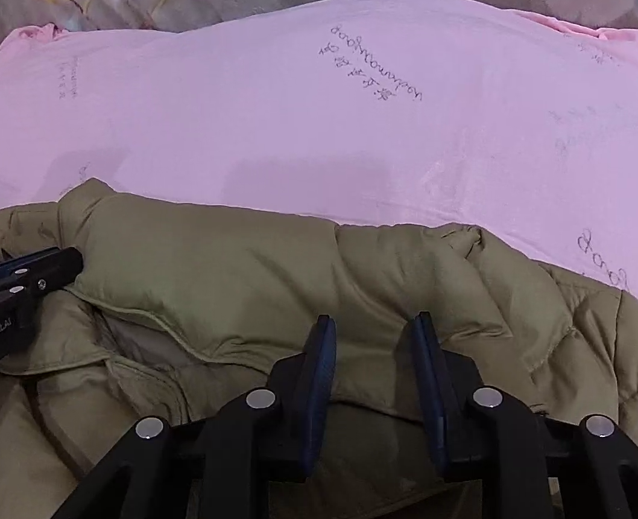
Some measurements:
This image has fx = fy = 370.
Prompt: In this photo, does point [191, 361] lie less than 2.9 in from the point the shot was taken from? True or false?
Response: false

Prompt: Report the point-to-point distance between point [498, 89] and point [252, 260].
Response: about 7 in

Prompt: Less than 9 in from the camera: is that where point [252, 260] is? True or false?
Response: true

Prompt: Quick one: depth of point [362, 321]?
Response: about 5 in

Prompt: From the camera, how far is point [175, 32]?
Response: about 16 in

